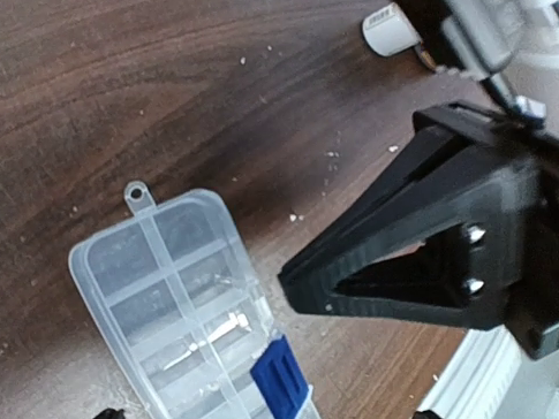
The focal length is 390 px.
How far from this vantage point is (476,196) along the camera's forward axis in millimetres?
101

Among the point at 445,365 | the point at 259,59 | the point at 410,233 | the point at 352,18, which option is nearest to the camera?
the point at 410,233

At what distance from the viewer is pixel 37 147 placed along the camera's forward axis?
0.139m

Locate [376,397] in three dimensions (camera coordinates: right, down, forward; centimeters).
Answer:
(6.7, 12.6, 23.5)

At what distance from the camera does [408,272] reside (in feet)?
0.454

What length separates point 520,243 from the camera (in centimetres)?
10.7

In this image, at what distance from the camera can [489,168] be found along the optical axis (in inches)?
3.99

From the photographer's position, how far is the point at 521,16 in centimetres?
8.4

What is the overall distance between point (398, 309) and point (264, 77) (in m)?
0.143

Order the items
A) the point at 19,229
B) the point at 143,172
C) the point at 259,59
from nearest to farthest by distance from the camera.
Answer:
the point at 19,229
the point at 143,172
the point at 259,59

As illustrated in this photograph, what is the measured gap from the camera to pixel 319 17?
0.788 ft

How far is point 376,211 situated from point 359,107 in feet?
0.479

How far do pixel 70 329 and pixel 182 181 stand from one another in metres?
0.083

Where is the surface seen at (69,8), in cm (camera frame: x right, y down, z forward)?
(-9.8, -9.7, 14.9)

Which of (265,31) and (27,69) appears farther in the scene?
(265,31)

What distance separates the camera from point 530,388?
0.407 m

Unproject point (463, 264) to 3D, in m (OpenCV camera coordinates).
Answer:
(0.060, 0.017, 0.115)

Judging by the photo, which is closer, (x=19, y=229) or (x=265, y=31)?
(x=19, y=229)

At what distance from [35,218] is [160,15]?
11.7 cm

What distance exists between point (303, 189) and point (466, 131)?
10.8cm

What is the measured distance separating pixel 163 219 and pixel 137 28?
9.6 centimetres

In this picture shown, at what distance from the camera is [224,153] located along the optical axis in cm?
19.0

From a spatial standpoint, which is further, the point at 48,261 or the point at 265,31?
the point at 265,31
